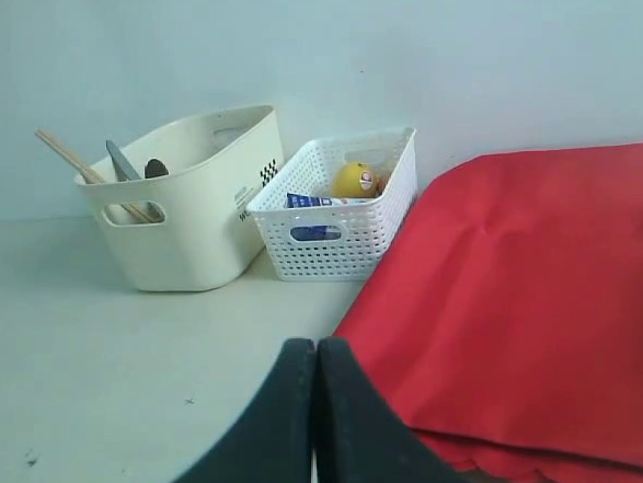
From the viewpoint of this photo, pixel (584, 348) is 38 cm away.
From the look of it, pixel (334, 75) is 66 cm from the camera.
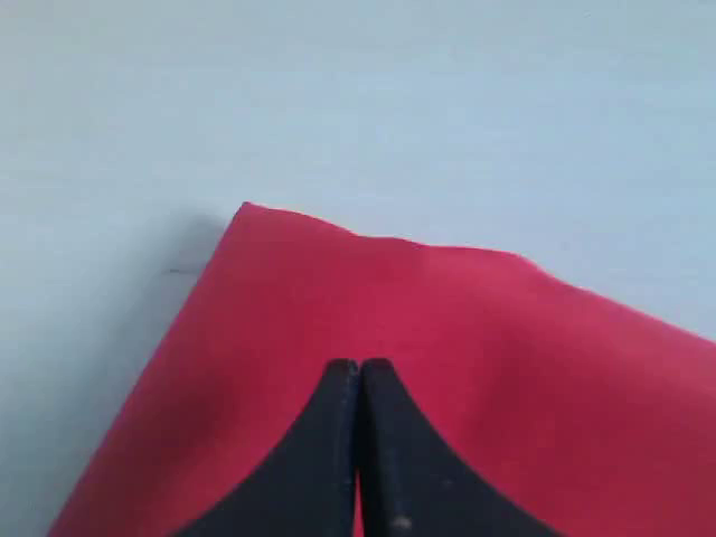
From the viewpoint of this photo, pixel (653, 158) is 22 cm away.
From the look of it, pixel (604, 150) is 22 cm from the camera.
